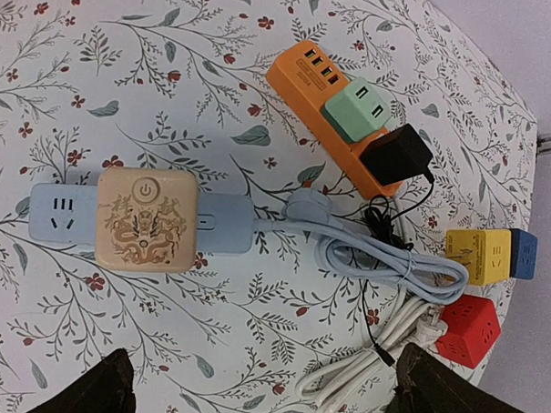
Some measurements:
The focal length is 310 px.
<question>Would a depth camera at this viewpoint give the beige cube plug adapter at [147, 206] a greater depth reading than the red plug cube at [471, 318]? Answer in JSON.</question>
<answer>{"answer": "no"}</answer>
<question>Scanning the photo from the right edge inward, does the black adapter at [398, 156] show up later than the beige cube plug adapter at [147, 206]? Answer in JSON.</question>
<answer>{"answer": "no"}</answer>
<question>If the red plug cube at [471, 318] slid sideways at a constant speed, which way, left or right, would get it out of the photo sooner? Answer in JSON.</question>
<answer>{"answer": "right"}</answer>
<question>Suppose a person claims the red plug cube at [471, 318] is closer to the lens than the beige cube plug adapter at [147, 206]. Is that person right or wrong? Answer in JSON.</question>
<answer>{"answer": "wrong"}</answer>
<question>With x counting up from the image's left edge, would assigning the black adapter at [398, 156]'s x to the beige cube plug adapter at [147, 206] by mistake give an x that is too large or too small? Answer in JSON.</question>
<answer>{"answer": "too large"}</answer>
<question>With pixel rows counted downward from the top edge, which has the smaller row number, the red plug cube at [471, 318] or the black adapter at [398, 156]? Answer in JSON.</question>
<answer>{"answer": "the black adapter"}</answer>
